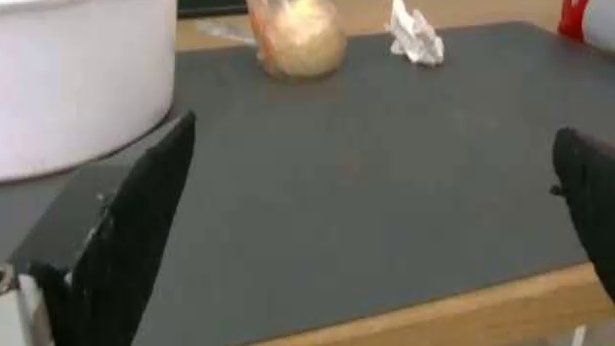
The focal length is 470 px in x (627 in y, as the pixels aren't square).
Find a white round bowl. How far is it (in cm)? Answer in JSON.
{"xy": [18, 68], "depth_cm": 27.0}
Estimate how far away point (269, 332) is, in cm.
20.3
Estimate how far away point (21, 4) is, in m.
0.257
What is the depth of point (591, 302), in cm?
23.4
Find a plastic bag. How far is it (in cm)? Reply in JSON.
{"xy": [291, 25], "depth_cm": 43.6}
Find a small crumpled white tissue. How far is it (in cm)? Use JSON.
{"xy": [416, 36], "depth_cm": 47.1}
